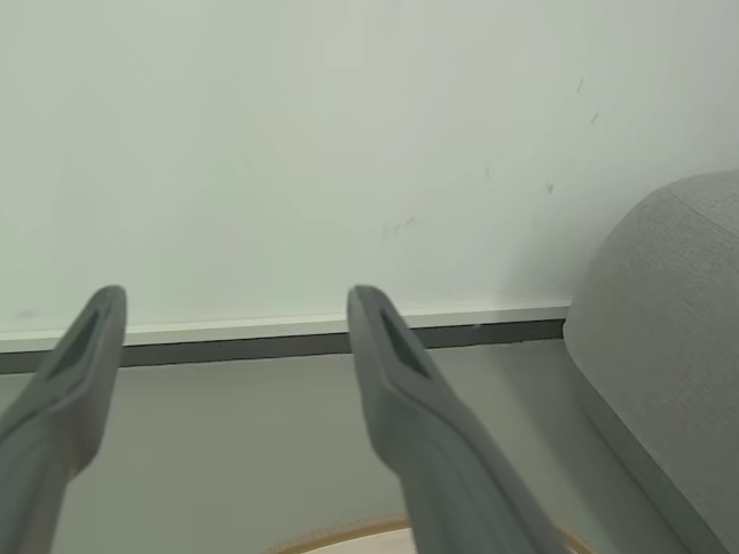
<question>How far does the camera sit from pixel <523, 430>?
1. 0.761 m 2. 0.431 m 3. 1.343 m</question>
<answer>1</answer>
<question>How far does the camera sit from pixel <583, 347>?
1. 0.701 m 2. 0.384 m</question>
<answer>1</answer>
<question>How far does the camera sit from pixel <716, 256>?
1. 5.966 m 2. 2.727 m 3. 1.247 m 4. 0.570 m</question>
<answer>4</answer>
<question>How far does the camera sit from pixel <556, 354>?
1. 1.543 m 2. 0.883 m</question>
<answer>2</answer>
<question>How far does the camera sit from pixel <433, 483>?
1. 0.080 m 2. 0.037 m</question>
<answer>1</answer>
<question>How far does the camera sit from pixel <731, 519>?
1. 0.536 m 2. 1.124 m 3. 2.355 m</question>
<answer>1</answer>
